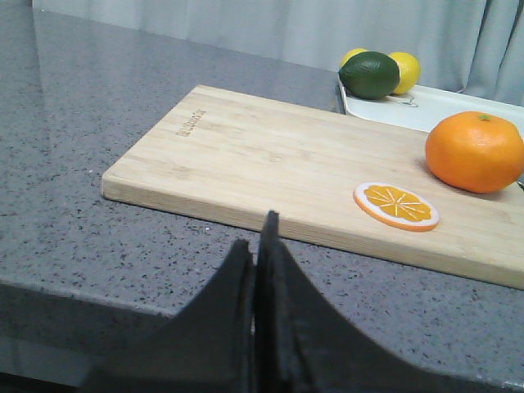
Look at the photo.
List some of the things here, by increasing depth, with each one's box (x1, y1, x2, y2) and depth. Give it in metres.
1. orange slice: [354, 182, 439, 232]; 0.278 m
2. wooden cutting board: [102, 86, 524, 288]; 0.308 m
3. orange fruit: [426, 111, 524, 193]; 0.309 m
4. white cutting board: [339, 80, 524, 138]; 0.610 m
5. yellow lemon: [389, 52, 422, 94]; 0.625 m

